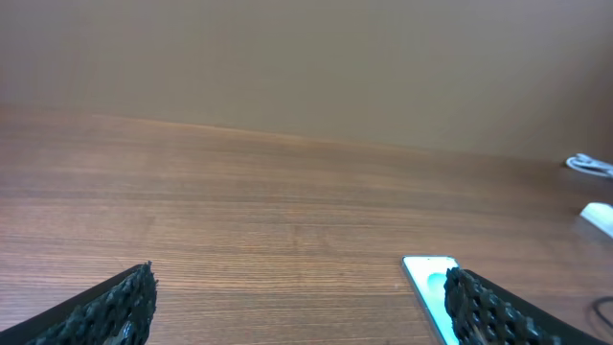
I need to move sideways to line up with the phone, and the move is 13.5 cm right.
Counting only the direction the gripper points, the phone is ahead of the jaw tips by 20.1 cm.
